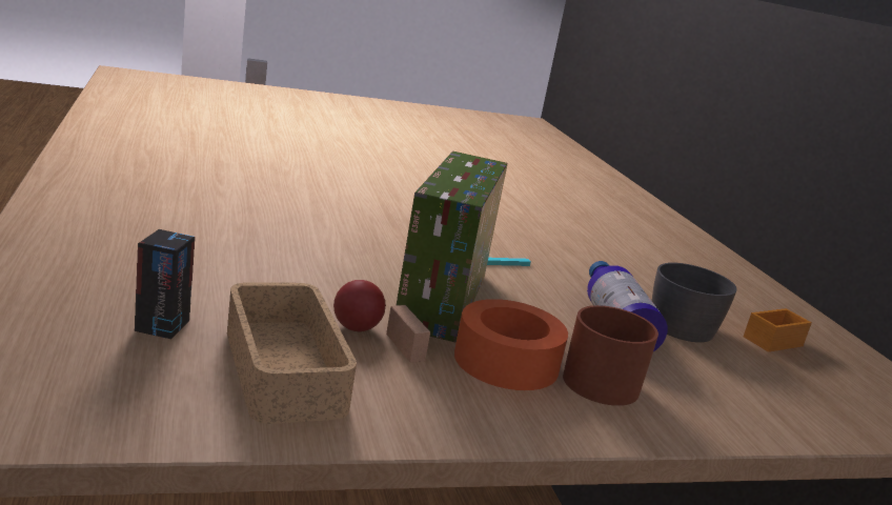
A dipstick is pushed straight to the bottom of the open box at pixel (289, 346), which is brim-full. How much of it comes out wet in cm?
about 4.4 cm
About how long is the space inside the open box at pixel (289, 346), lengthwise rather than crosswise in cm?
about 16.9 cm
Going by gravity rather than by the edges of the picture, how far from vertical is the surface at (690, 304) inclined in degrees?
about 5°
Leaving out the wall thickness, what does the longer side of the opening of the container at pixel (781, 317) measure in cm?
about 6.2 cm
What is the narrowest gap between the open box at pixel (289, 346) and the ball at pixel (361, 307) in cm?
about 2.1 cm
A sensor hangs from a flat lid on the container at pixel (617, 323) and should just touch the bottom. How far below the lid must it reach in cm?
about 6.5 cm
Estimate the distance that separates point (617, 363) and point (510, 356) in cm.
about 10.8 cm
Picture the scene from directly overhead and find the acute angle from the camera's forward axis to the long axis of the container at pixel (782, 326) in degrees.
about 56°
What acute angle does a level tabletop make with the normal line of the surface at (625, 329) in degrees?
about 0°
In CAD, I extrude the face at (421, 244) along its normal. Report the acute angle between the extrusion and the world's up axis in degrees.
about 90°
